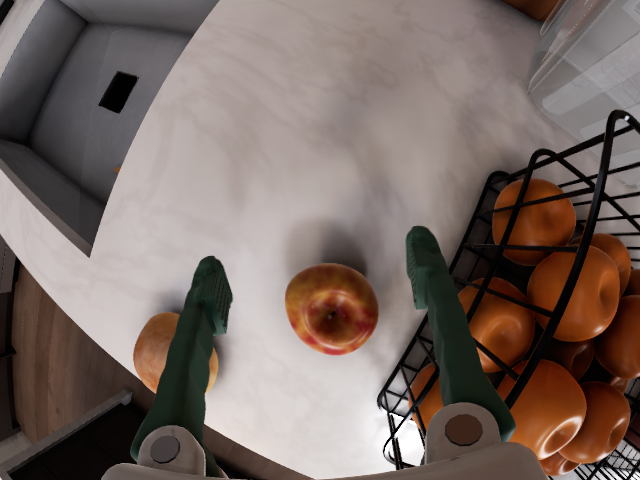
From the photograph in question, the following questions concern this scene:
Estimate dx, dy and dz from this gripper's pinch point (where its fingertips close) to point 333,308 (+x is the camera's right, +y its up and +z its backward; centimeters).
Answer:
(1.2, -3.3, -3.8)

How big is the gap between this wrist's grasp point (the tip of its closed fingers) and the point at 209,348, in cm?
7.6

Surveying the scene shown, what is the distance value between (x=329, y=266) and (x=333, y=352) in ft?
0.20

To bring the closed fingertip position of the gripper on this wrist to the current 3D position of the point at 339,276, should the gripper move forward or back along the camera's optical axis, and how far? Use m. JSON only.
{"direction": "forward", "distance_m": 0.033}

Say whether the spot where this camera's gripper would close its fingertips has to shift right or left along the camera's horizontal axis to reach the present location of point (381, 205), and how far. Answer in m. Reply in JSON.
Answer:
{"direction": "right", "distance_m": 0.056}

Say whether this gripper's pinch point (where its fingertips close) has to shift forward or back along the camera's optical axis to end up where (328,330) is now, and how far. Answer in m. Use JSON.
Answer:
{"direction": "forward", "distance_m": 0.031}

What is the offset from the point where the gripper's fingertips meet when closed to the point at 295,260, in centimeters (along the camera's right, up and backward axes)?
(-1.9, -0.2, -9.3)

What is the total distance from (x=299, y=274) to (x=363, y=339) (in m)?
0.06

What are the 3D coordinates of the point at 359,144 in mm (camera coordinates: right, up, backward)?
(35, 85, -264)

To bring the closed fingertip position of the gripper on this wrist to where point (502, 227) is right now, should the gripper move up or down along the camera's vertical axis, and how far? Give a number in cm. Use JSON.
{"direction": "up", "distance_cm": 2.5}

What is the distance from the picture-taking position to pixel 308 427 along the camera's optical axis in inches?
10.55

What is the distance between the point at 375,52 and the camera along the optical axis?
262 millimetres

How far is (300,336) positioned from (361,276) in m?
0.06

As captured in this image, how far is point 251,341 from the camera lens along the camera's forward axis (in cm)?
27.4

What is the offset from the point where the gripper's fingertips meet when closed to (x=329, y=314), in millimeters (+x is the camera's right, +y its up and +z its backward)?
(9, -34, -24)

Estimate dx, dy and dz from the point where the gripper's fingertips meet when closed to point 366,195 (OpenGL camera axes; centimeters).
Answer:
(4.3, 5.4, -8.7)

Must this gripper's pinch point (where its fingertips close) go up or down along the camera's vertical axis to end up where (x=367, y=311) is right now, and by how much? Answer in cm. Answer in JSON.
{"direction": "down", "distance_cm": 3.3}

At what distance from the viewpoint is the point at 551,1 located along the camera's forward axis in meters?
0.20

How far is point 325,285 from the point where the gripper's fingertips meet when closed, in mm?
32

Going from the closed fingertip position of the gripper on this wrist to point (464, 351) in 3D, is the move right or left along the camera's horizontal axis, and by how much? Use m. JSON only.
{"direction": "right", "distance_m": 0.048}
